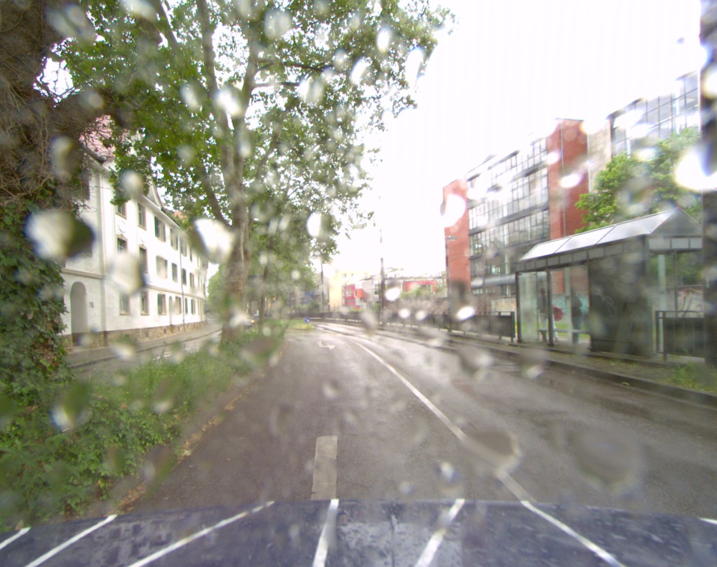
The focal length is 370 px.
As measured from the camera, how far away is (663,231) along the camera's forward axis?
8145 millimetres

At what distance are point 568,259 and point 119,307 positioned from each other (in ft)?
72.3

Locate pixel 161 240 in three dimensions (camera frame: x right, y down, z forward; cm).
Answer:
(-1585, -339, 2888)

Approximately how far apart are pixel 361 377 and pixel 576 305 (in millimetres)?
6577

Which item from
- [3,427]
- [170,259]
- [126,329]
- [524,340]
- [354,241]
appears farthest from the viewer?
[170,259]

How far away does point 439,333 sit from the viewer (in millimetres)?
18128

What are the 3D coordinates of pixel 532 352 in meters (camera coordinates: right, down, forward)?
(5.01, 2.05, 11.07)

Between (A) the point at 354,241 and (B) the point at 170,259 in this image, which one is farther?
(B) the point at 170,259

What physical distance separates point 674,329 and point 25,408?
1006cm

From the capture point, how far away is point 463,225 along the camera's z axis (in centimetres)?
4886

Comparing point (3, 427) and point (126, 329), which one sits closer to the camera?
point (3, 427)

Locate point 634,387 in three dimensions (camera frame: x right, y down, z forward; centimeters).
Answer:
(489, 188, 685)

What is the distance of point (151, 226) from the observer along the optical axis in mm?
26600

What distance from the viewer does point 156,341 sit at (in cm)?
2360

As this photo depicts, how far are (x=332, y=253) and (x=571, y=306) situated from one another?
1221 cm

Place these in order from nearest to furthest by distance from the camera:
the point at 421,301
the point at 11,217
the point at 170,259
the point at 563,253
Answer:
the point at 11,217 → the point at 563,253 → the point at 170,259 → the point at 421,301

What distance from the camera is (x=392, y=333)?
23687 mm

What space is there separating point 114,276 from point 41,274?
66.3 feet

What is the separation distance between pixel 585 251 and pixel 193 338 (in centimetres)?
2533

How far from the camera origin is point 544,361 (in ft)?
32.1

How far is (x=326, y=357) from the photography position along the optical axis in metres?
12.4

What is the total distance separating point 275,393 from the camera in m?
7.32

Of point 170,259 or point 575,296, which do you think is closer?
point 575,296
